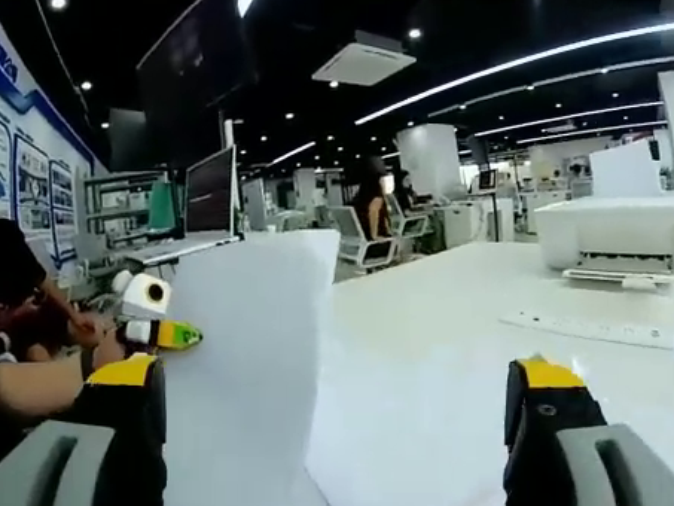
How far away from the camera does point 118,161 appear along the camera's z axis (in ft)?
4.020

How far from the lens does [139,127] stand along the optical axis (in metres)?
1.327

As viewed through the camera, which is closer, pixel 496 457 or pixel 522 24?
pixel 496 457

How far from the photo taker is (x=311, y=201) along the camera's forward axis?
5.071 meters

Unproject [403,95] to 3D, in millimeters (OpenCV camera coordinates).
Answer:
(1072, -2462, 4429)

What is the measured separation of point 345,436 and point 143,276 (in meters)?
0.308

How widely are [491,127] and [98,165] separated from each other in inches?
292.38

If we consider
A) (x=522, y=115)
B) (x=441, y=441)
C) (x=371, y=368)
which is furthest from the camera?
(x=522, y=115)

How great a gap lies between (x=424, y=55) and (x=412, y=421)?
4188 millimetres

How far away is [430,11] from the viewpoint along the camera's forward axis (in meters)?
2.369

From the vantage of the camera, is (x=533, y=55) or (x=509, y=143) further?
(x=509, y=143)

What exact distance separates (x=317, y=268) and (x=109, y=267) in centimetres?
460.4

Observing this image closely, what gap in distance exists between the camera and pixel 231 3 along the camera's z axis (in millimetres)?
562

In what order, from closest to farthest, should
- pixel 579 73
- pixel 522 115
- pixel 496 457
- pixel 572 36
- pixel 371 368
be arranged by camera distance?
1. pixel 496 457
2. pixel 371 368
3. pixel 572 36
4. pixel 579 73
5. pixel 522 115

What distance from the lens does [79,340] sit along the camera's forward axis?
1.192 metres

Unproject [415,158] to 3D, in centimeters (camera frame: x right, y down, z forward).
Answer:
(140.0, -165.1, 523.3)

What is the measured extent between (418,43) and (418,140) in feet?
7.342

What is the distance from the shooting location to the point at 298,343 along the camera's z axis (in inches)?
8.55

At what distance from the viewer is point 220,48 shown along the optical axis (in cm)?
63.4

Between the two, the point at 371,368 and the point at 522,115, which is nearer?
the point at 371,368

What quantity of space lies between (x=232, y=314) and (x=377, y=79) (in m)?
3.925

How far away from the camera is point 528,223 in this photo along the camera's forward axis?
477.3 cm

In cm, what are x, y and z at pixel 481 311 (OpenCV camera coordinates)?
(24.1, 10.3, 48.2)
